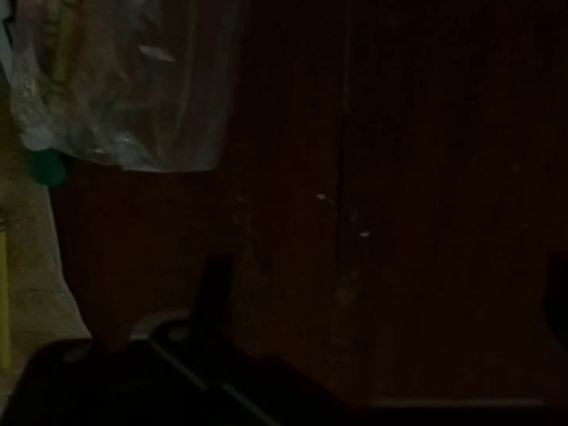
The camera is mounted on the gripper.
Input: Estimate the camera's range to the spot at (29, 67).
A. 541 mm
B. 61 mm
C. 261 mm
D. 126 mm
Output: C.
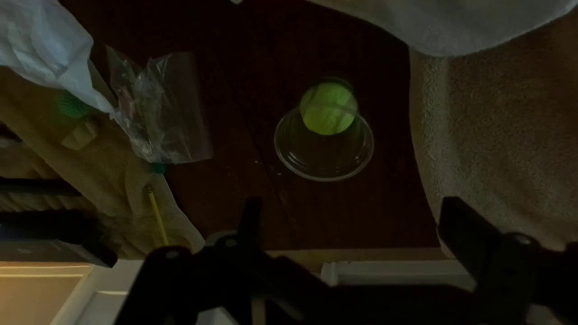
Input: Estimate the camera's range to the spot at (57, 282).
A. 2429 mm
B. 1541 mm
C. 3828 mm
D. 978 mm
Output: B.
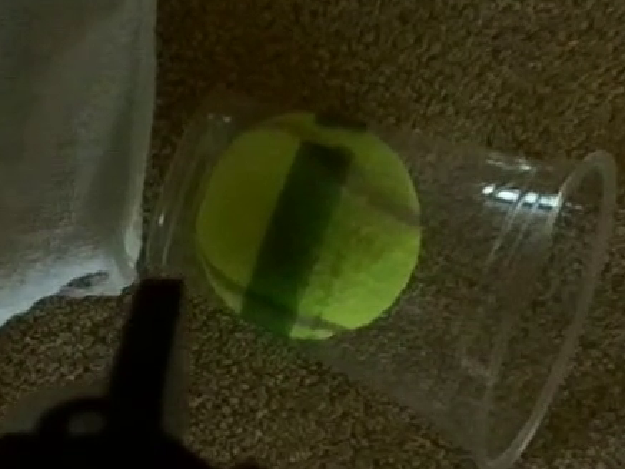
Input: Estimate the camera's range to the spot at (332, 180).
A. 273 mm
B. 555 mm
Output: A.
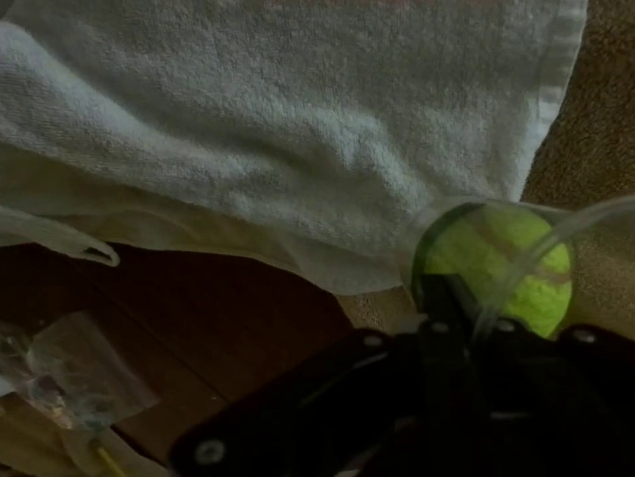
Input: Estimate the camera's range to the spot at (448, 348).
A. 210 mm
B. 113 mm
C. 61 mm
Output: B.
